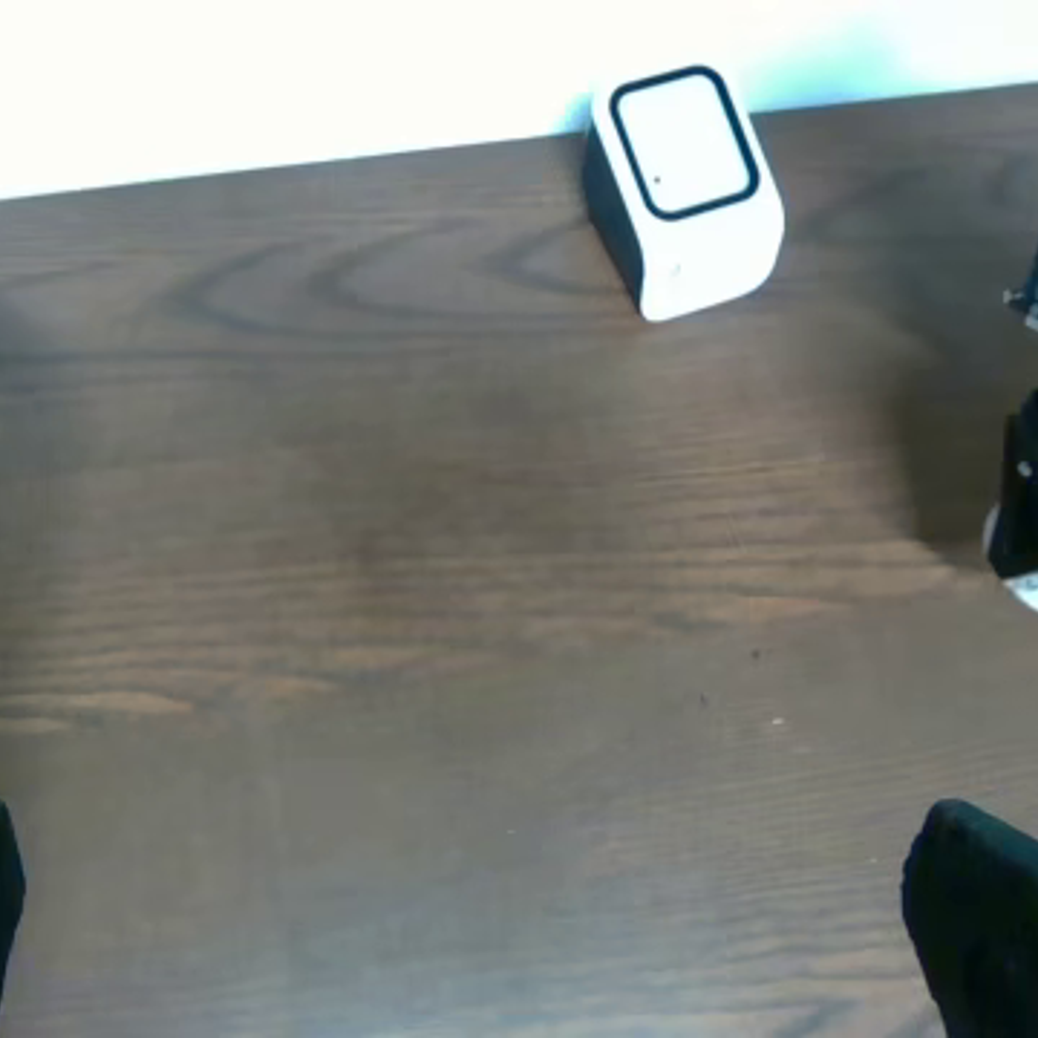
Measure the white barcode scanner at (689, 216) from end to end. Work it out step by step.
True size ≈ 13.7 cm
Edge pixels: (632, 81), (726, 301)
Apparent size = √((726 - 632)² + (301 - 81)²) = 239 px
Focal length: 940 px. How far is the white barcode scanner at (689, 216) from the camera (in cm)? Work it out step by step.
Distance = focal length × true size / apparent size = 940 × 13.7 / 239 = 53.9 cm
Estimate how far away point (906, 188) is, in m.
0.615
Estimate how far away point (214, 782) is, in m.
0.461
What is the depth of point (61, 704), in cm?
47.6
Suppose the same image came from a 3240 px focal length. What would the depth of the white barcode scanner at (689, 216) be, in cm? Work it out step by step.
Distance = focal length × true size / apparent size = 3240 × 13.7 / 239 = 185.7 cm
